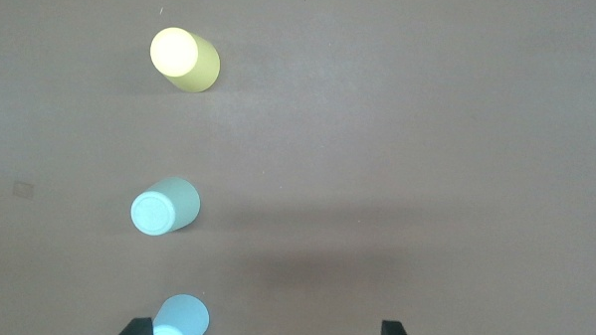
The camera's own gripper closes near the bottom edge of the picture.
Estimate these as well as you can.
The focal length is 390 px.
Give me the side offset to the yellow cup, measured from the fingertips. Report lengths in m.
left by 0.114 meters
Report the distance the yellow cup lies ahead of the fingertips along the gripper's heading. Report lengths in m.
0.307 meters
